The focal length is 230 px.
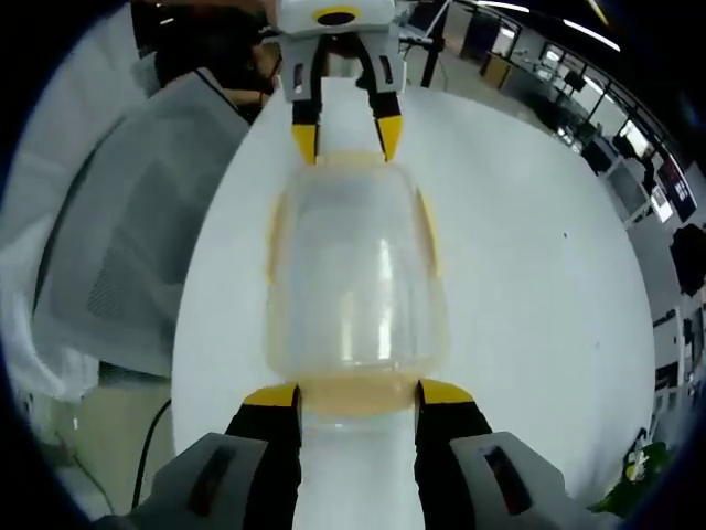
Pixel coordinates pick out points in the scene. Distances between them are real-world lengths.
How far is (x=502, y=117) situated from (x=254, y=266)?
2.529 ft

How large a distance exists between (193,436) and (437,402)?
9.49 inches

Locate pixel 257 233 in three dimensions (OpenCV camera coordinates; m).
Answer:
(-0.114, -0.044, 0.248)

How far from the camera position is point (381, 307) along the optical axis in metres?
0.176

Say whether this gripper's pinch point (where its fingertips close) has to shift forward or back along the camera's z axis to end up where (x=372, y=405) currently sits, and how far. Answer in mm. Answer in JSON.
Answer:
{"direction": "back", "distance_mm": 24}

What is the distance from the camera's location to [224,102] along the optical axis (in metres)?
0.287

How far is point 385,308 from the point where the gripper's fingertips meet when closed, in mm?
57

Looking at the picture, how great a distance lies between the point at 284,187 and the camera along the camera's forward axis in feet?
0.917

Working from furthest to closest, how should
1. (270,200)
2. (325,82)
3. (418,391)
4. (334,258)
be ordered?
(325,82)
(270,200)
(334,258)
(418,391)

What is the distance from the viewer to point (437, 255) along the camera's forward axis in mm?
255

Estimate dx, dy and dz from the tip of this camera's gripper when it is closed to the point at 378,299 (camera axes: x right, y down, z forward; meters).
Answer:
(0.006, -0.034, 0.051)

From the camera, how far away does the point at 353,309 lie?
0.175 m

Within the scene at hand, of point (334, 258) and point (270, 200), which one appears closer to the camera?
point (334, 258)

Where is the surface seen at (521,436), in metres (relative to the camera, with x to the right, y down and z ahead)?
(0.192, 0.192, 0.168)

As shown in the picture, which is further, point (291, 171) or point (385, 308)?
point (291, 171)

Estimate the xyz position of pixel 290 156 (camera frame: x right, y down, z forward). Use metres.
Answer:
(-0.099, -0.172, 0.307)

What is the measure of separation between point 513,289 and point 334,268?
223 mm

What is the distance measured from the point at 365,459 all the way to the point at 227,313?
0.642 ft

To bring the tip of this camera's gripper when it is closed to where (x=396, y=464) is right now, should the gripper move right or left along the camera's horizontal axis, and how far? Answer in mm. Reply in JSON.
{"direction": "right", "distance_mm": 26}

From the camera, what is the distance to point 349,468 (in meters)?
0.157

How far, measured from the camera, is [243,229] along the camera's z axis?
249mm

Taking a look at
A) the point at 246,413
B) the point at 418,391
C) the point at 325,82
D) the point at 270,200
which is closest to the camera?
the point at 246,413

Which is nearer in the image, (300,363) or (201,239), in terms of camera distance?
(300,363)

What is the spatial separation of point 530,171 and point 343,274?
483 mm

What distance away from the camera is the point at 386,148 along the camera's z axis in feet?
0.595

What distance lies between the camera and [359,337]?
16.5 cm

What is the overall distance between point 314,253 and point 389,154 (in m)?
0.110
